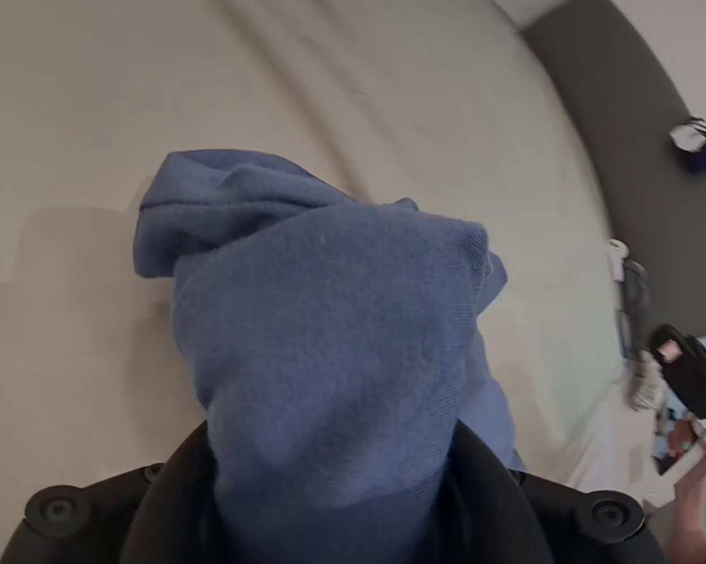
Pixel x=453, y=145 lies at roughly 0.228 meters from the camera.
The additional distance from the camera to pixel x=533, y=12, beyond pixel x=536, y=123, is 0.491 meters.
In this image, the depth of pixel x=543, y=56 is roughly 0.988 meters.
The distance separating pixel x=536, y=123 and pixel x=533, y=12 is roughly 1.207 meters.
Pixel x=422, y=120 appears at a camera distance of 0.206 meters.
